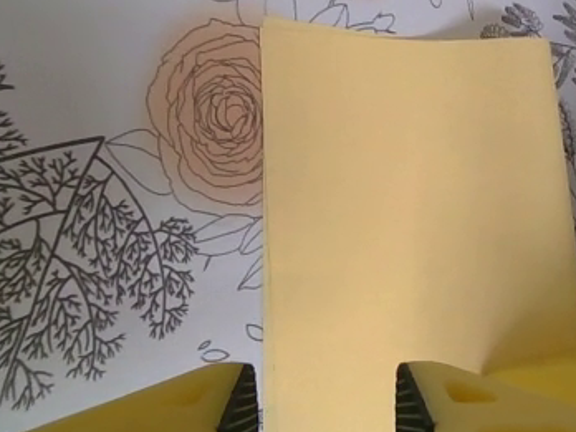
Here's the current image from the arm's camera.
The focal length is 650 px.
Prompt: I need the distance from the fingertips to the upcurled yellow paper sheet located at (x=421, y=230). Reply in plain English.
Response: I'd put it at 0.075 m.

